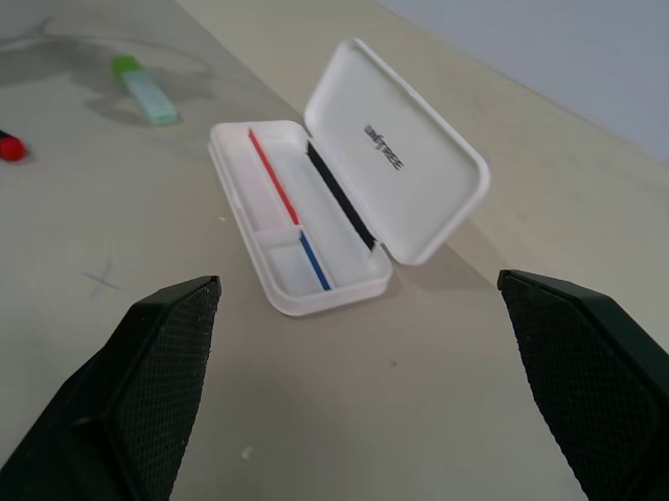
**Question:** I'm trying to tell which is farther from the camera, the point at column 275, row 106 or the case @ column 314, row 224.
**Answer:** The point at column 275, row 106 is the farther one.

**Question:** When you look at this picture and think about how far things are from the camera, which would you say is nearer, the point at column 273, row 247 or the point at column 183, row 446?
**Answer:** I'd say the point at column 183, row 446.

**Question:** Check whether the distance from the camera to the point at column 290, row 206 exceeds 200 millimeters. Reply YES or NO.
**Answer:** YES

**Question:** Estimate how far from the lens the point at column 499, row 218 is. [millimetres]
**Answer:** Close to 364 millimeters.

**Question:** How far are the case @ column 314, row 224 and the point at column 273, row 247 from each other (millimetres)?
**Answer:** About 40 millimeters apart.

